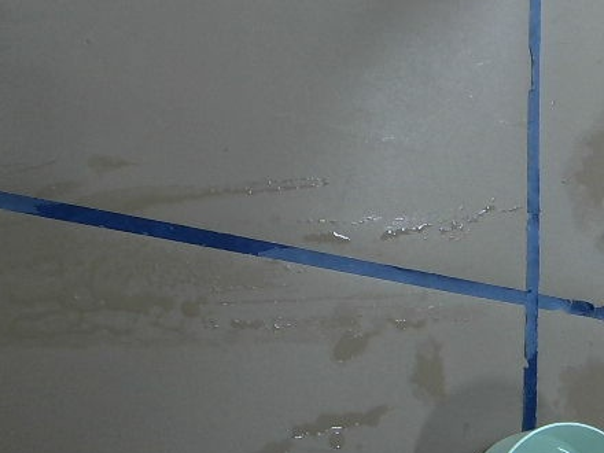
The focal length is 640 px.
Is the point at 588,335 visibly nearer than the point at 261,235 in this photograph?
No

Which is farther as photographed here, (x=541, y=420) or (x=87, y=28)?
(x=541, y=420)

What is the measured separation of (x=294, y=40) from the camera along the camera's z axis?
1.423 ft

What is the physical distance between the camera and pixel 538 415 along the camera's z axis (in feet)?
1.406

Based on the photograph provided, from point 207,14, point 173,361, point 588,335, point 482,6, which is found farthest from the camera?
point 482,6

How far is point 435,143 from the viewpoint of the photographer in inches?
17.69

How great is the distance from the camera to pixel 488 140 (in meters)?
0.463

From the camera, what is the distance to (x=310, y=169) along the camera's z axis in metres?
0.417

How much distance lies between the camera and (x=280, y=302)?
393 mm

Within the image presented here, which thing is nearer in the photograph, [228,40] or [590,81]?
[228,40]

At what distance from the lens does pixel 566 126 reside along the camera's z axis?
0.487 metres

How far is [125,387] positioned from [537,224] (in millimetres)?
301

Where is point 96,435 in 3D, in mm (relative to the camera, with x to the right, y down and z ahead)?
(-111, 113, 347)

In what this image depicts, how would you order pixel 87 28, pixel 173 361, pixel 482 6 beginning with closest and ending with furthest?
pixel 173 361, pixel 87 28, pixel 482 6

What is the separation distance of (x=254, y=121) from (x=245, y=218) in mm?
65

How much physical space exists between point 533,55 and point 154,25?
287 mm

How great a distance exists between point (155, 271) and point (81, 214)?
0.175ft

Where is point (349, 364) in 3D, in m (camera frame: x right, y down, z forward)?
(0.029, 0.085, 0.398)

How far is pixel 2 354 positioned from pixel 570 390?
1.180 ft

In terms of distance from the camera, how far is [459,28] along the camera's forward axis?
1.565 feet

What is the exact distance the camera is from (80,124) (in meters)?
0.379

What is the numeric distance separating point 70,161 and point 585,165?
0.368 metres

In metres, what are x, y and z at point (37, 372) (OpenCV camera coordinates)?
(-0.142, 0.079, 0.345)
